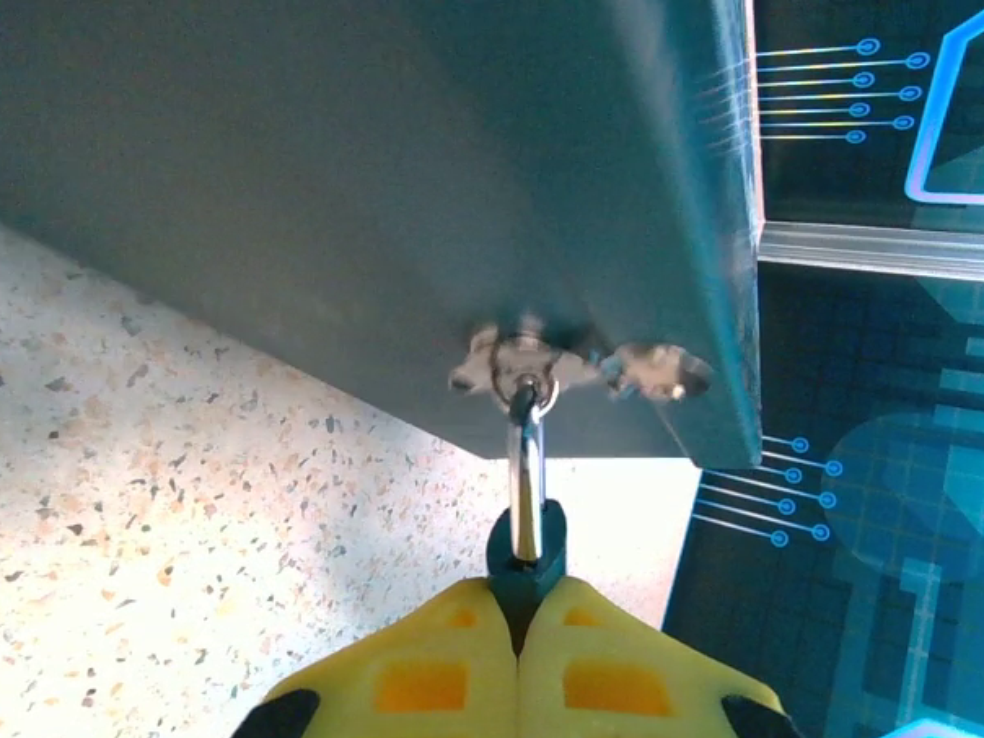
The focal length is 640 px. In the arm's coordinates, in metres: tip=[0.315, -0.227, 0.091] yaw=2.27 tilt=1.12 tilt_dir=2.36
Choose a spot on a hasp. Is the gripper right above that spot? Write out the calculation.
Hasp: at (527, 362)
Where the gripper would land: (166, 493)
Offset right in the picture ≈ 0.011 m
Offset up in the picture ≈ 0.036 m
Picture right, in the arm's axes = (cos(yaw), sin(yaw)) = (cos(2.27), sin(2.27)) = (-0.644, 0.765)
Picture up, in the arm's axes = (-sin(yaw), cos(yaw)) = (-0.765, -0.644)
Move = offset right × picture right + offset up × picture up = 0.011 × (-0.644, 0.765) + 0.036 × (-0.765, -0.644) = (-0.035, -0.015) m
New position = tip + move = (0.315, -0.227) + (-0.035, -0.015) = (0.280, -0.242) m
Length of the move = √((-0.035)² + (-0.015)²) = 0.038 m
Lined up (within 0.02 m)? 0.038 ≥ 0.02, so no
